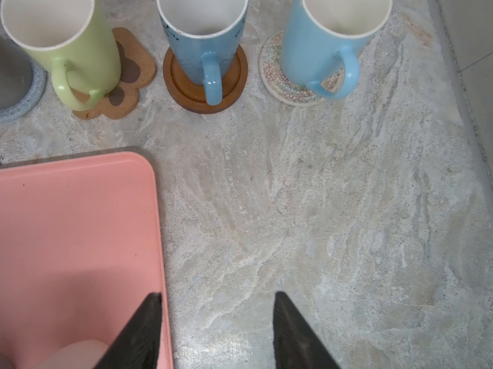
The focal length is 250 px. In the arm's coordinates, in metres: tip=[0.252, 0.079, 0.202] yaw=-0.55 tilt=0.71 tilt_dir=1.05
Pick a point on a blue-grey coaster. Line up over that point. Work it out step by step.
Blue-grey coaster: at (8, 114)
Spot straight below the gripper: (212, 257)
Offset right in the picture ≈ -0.255 m
Offset up in the picture ≈ 0.162 m
Picture right, in the arm's axes = (cos(yaw), sin(yaw)) = (cos(-0.55), sin(-0.55)) = (0.853, -0.523)
Picture up, in the arm's axes = (-sin(yaw), cos(yaw)) = (0.523, 0.853)
Move = offset right × picture right + offset up × picture up = -0.255 × (0.853, -0.523) + 0.162 × (0.523, 0.853) = (-0.133, 0.272) m
Goal = tip + move = (0.252, 0.079) + (-0.133, 0.272) = (0.119, 0.351) m
Distance to move = √((-0.133)² + 0.272²) = 0.303 m
Lined up before moving (within 0.02 m)? 0.303 ≥ 0.02, so no
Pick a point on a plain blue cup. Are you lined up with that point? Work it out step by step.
Plain blue cup: at (342, 6)
Spot straight below the gripper: (212, 257)
Offset right in the picture ≈ 0.140 m
Offset up in the picture ≈ 0.244 m
Picture right, in the arm's axes = (cos(yaw), sin(yaw)) = (cos(-0.55), sin(-0.55)) = (0.853, -0.523)
Picture up, in the arm's axes = (-sin(yaw), cos(yaw)) = (0.523, 0.853)
Move = offset right × picture right + offset up × picture up = 0.140 × (0.853, -0.523) + 0.244 × (0.523, 0.853) = (0.247, 0.135) m
Goal = tip + move = (0.252, 0.079) + (0.247, 0.135) = (0.499, 0.214) m
Distance to move = √(0.247² + 0.135²) = 0.281 m
Lined up (within 0.02 m)? 0.281 ≥ 0.02, so no
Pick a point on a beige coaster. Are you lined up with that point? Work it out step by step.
Beige coaster: at (118, 103)
Spot straight below the gripper: (212, 257)
Offset right in the picture ≈ -0.118 m
Offset up in the picture ≈ 0.174 m
Picture right, in the arm's axes = (cos(yaw), sin(yaw)) = (cos(-0.55), sin(-0.55)) = (0.853, -0.523)
Picture up, in the arm's axes = (-sin(yaw), cos(yaw)) = (0.523, 0.853)
Move = offset right × picture right + offset up × picture up = -0.118 × (0.853, -0.523) + 0.174 × (0.523, 0.853) = (-0.010, 0.210) m
Goal = tip + move = (0.252, 0.079) + (-0.010, 0.210) = (0.242, 0.289) m
Distance to move = √((-0.010)² + 0.210²) = 0.210 m
Lined up (within 0.02 m)? 0.210 ≥ 0.02, so no
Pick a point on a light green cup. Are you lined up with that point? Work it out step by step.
Light green cup: at (52, 18)
Spot straight below the gripper: (212, 257)
Offset right in the picture ≈ -0.164 m
Offset up in the picture ≈ 0.228 m
Picture right, in the arm's axes = (cos(yaw), sin(yaw)) = (cos(-0.55), sin(-0.55)) = (0.853, -0.523)
Picture up, in the arm's axes = (-sin(yaw), cos(yaw)) = (0.523, 0.853)
Move = offset right × picture right + offset up × picture up = -0.164 × (0.853, -0.523) + 0.228 × (0.523, 0.853) = (-0.021, 0.280) m
Goal = tip + move = (0.252, 0.079) + (-0.021, 0.280) = (0.231, 0.359) m
Distance to move = √((-0.021)² + 0.280²) = 0.281 m
Lined up (within 0.02 m)? 0.281 ≥ 0.02, so no
